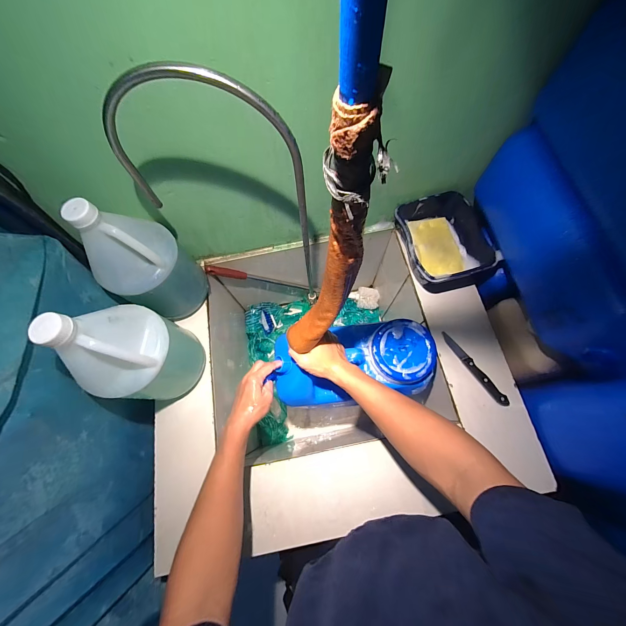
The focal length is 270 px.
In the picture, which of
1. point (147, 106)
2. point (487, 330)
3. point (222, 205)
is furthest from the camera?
point (487, 330)

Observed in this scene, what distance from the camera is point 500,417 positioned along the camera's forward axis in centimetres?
54.0

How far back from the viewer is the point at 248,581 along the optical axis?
1.847 ft

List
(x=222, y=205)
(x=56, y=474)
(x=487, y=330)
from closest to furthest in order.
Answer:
(x=56, y=474) → (x=222, y=205) → (x=487, y=330)

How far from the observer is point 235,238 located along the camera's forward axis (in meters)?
0.63

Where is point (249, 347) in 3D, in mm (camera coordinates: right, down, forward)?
(-225, 123, 952)

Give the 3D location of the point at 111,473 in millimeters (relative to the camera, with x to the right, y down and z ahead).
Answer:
(-373, 299, 502)

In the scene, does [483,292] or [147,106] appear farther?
[483,292]

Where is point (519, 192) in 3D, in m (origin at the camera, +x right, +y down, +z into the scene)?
(0.373, -0.218, 0.489)

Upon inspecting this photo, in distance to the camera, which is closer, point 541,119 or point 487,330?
point 541,119

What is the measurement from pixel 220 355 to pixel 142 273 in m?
0.52

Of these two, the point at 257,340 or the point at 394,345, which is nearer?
the point at 394,345

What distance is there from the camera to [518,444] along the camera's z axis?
0.52 metres

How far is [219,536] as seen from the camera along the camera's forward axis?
354mm

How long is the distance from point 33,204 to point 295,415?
79.7 centimetres

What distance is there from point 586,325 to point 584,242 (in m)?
0.12

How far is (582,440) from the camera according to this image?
1.474 feet

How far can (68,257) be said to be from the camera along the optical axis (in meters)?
0.47

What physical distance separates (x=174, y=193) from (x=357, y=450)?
59.0 centimetres

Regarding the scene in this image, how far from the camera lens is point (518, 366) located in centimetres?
58.7

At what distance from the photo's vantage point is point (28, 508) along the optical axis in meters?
0.36

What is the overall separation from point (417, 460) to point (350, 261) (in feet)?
0.92

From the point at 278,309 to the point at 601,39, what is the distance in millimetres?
871
